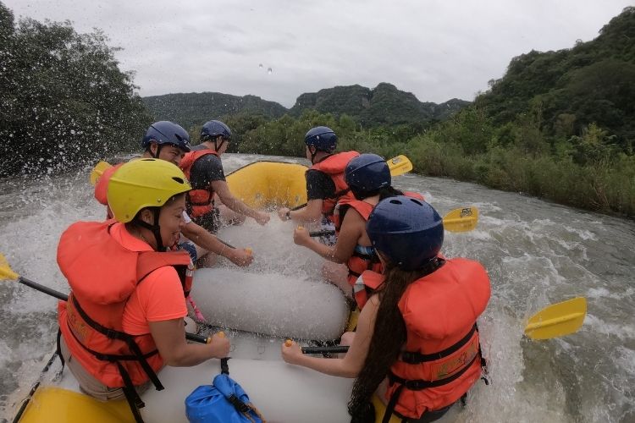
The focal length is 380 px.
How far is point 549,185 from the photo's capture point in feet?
29.3

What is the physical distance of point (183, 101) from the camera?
21250 millimetres

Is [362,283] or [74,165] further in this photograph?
[74,165]

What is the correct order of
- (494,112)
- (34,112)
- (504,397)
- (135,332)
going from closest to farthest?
(135,332), (504,397), (34,112), (494,112)

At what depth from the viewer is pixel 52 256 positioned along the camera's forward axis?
4.30 meters

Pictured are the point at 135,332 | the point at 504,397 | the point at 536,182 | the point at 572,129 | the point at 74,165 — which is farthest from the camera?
the point at 572,129

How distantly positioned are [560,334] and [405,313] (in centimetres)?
145

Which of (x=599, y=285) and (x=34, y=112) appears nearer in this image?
(x=599, y=285)

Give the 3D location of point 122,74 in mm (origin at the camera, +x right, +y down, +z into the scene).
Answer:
(-8403, -5887, 16281)

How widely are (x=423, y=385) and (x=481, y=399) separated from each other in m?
0.66

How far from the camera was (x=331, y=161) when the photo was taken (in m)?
3.45

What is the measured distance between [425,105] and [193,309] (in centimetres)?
5614

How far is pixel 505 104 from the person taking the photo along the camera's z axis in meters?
26.6

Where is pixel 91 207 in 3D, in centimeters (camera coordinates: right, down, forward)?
(-387, -7, 648)

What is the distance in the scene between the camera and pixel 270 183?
5.41 metres

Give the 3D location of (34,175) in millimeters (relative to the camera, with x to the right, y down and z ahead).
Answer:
(-9122, -1159, 12180)

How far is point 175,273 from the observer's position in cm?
164

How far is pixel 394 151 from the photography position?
50.2 ft

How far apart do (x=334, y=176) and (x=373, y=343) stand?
6.86ft

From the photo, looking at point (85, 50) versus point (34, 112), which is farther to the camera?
point (85, 50)

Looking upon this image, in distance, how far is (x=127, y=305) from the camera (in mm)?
1628

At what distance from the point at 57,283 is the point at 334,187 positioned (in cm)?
296

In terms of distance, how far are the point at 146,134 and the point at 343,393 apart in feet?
8.84
